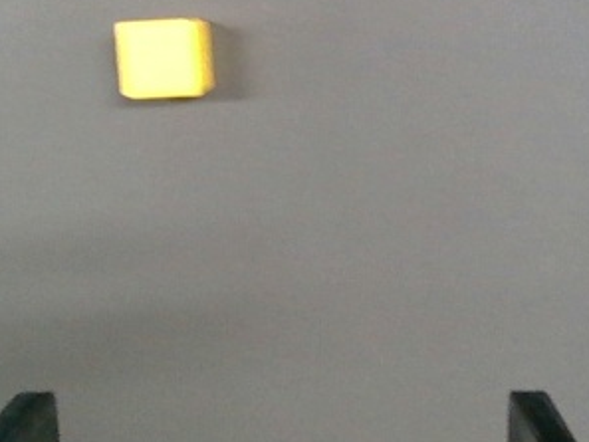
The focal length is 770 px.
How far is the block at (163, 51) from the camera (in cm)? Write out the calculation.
Physical span ≈ 5.1 cm
Edges: (162, 21), (166, 98)
Span in the image = sqrt((166 - 162)^2 + (98 - 21)^2) = 77 px
Depth = focal length * physical span / span in the image = 770 * 5.1 / 77 = 51.0 cm
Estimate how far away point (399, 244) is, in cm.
58.2
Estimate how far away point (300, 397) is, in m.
0.605
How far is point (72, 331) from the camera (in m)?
0.596
